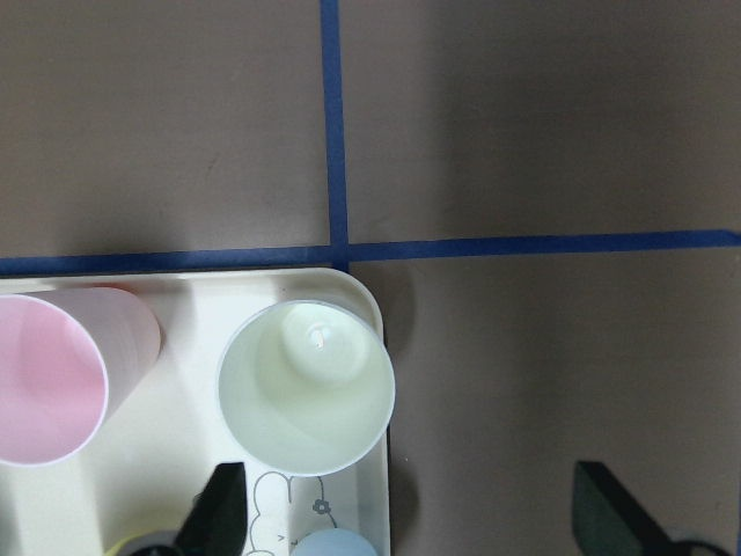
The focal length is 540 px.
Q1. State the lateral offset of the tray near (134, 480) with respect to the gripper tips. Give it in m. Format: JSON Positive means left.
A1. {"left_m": 0.156}

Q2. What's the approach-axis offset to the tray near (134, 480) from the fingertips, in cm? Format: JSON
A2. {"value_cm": 15.2}

